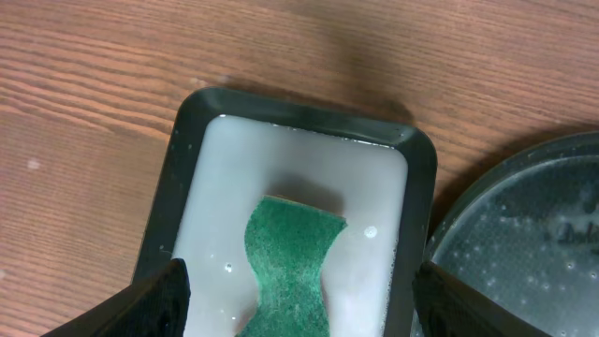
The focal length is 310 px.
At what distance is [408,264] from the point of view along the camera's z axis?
9.18 inches

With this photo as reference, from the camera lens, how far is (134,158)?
0.826 feet

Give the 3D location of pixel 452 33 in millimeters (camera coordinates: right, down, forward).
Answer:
(134, -121, 269)

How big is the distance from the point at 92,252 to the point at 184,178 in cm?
9.5

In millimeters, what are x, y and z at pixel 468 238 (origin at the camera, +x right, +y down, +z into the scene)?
(131, 55, 239)

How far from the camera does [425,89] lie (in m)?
0.260

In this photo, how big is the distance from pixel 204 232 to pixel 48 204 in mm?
133

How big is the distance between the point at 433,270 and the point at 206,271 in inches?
7.57

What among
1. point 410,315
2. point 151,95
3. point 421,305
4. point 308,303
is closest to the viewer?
point 421,305

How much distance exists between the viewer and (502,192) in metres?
0.240

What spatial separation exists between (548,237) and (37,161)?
0.422m

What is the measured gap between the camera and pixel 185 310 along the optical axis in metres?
0.095

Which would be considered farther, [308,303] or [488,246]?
[488,246]

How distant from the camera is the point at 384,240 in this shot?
0.239 meters

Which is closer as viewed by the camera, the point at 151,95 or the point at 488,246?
the point at 488,246

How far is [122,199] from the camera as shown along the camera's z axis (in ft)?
0.809

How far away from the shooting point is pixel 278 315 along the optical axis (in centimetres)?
20.3
